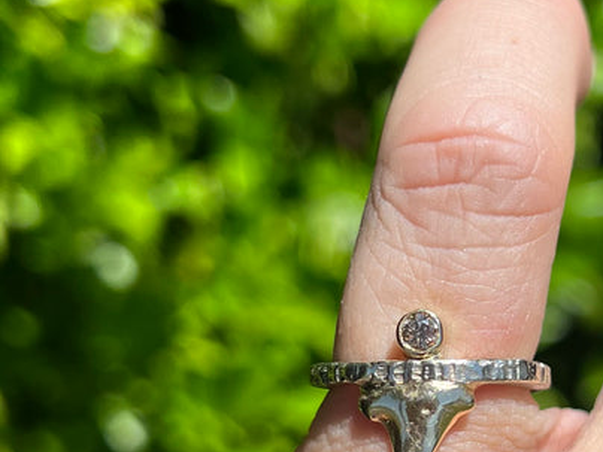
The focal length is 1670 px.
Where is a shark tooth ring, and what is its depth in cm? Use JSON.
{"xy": [421, 394], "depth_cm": 13.4}
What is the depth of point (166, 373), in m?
0.172
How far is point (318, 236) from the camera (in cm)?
17.4
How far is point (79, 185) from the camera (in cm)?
15.6
